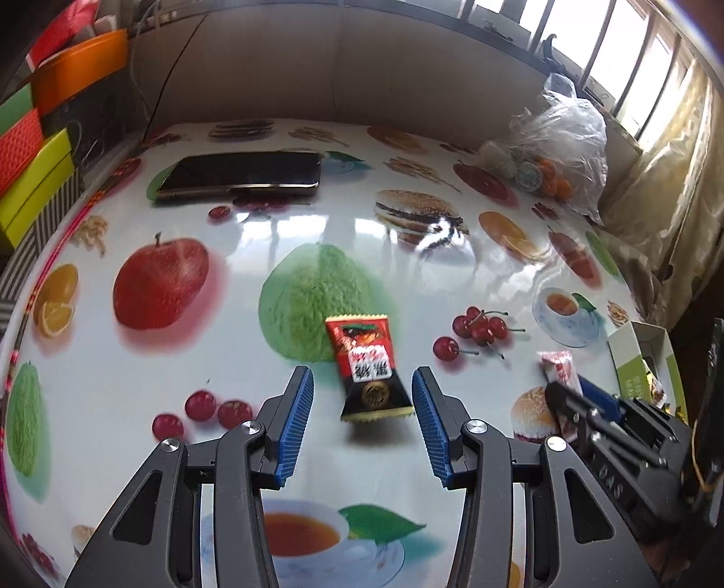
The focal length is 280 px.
quick q: the point at (381, 520) farther from cam than the point at (312, 68)? nope
Quick one: depth of the point at (565, 403)? about 140 millimetres
How far is the point at (312, 68) to the point at (278, 475)? about 457 millimetres
I'd like the distance from the camera to the point at (279, 414). about 84 millimetres
Taking 90 millimetres as the threshold, is the point at (249, 292) beyond it from the camera? yep
What's the distance to the point at (278, 475) from the camera position? about 63 millimetres
From the camera, how far is the point at (452, 263)? about 216 millimetres
